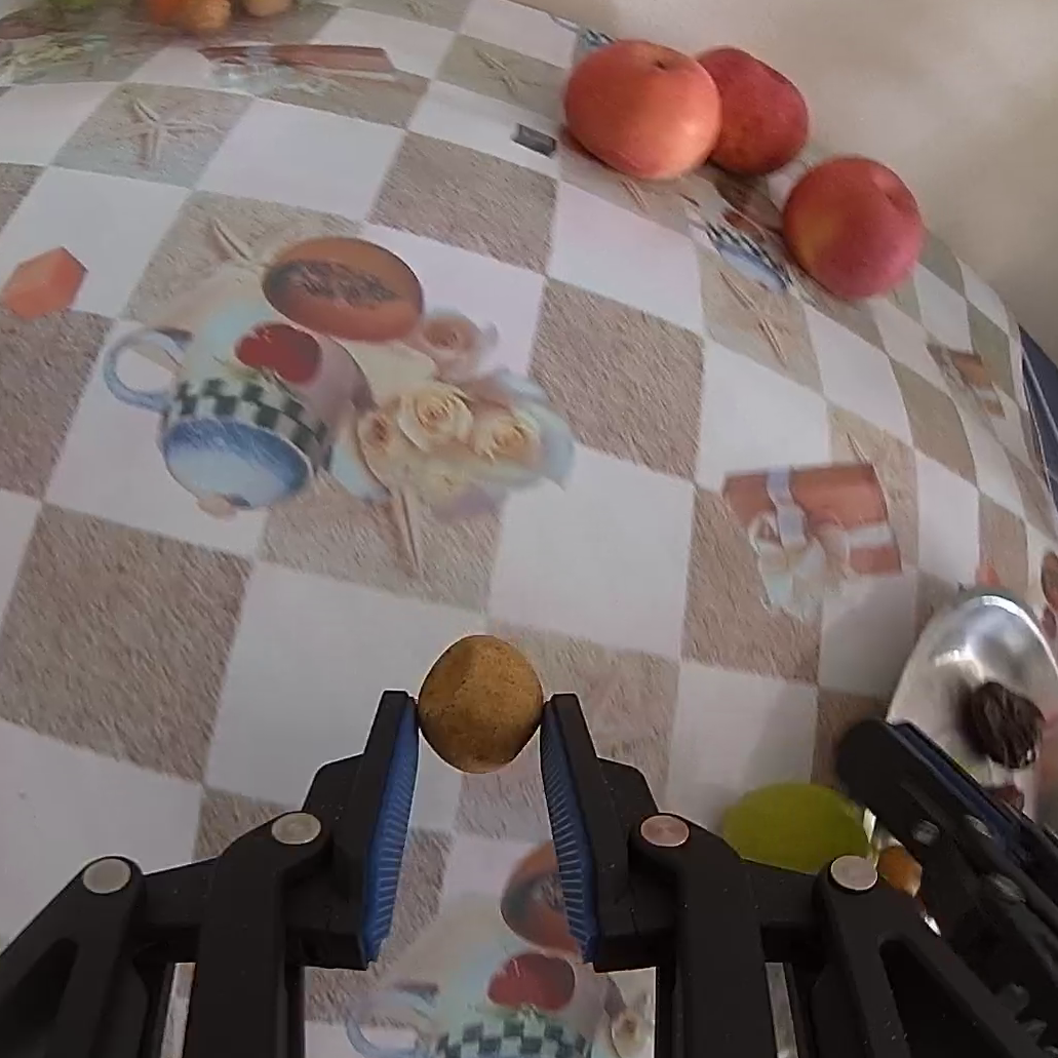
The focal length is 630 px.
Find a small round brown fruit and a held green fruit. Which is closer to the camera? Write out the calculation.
Small round brown fruit: pixel (482, 717), depth ≈ 11.2 cm
Held green fruit: pixel (790, 828), depth ≈ 15.7 cm
Comparison: 11.2 < 15.7
Closer to the camera: small round brown fruit
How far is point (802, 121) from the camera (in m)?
0.25
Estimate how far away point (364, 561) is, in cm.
17.0
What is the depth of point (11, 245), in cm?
15.8
